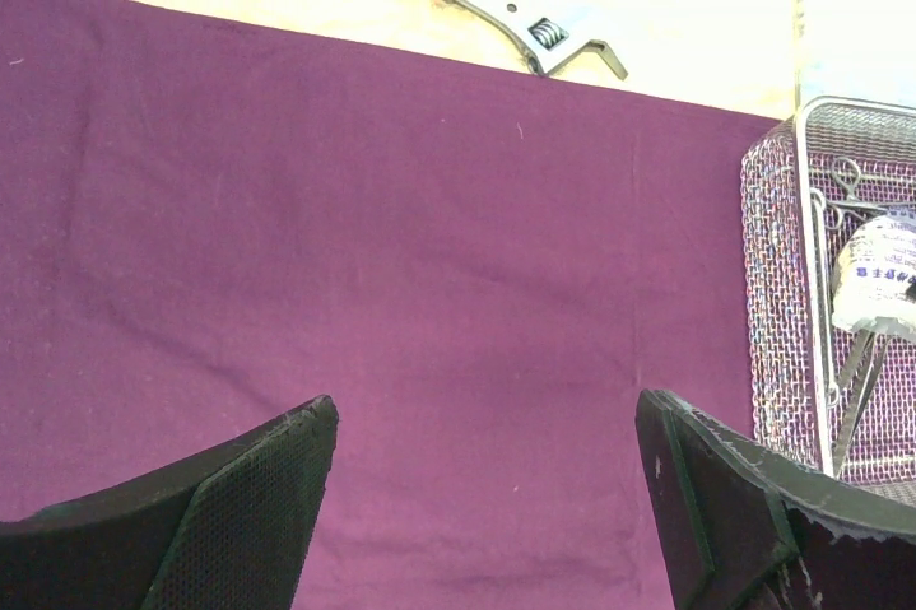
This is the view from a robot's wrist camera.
| gripper lateral delta to the cloth at [296, 217] (mm) | left: 116 |
| estimated depth of the cloth at [296, 217] (mm) | 298 |
